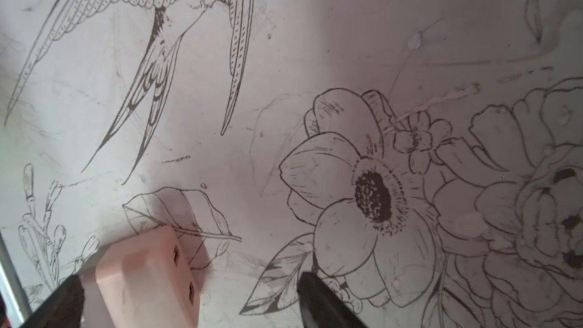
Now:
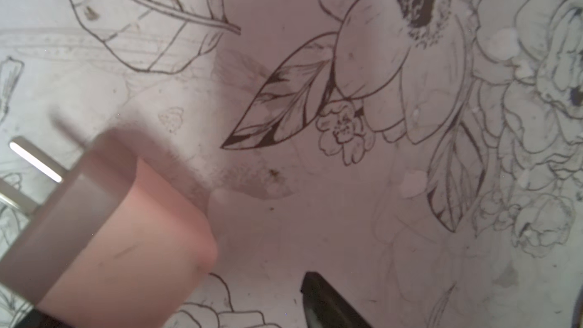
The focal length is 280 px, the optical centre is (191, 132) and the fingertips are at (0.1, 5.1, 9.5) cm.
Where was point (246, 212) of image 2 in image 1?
out of view
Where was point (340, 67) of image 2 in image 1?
[320, 255]
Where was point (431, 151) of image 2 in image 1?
[420, 312]
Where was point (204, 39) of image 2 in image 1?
[218, 246]
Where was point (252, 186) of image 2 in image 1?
out of view
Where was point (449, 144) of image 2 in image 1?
[437, 306]
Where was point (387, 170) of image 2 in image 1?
out of view
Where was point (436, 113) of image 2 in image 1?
[416, 282]
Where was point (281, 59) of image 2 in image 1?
[273, 254]
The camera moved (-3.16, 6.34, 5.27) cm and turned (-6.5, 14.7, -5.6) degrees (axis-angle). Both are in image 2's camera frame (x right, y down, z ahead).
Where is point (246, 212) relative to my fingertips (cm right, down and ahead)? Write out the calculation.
In image 1: out of view, so can't triangulate
Depth ≈ 10.3 cm
Right of the camera = (x - centre x) · depth / focal length = (246 - 191) · 10.3 / 280 = 2.0 cm
Down from the camera = (y - centre y) · depth / focal length = (212 - 132) · 10.3 / 280 = 2.9 cm
Offset = (right, down, depth) - fingertips = (2.0, 2.9, 10.3) - (0.1, 5.1, 9.5) = (1.9, -2.2, 0.8) cm
If I closed now, would that point be between the fingertips? no
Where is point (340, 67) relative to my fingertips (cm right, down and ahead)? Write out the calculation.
In image 1: (320, 255)
Lens distortion: small, but non-square pixels can throw off triangulation
Depth ≈ 9.7 cm
Right of the camera ≈ 5.1 cm
Down from the camera ≈ -2.1 cm
Offset = (right, down, depth) - fingertips = (5.1, -2.1, 9.7) - (0.1, 5.1, 9.5) = (5.0, -7.2, 0.2) cm
If I closed now, would that point be between the fingertips? no
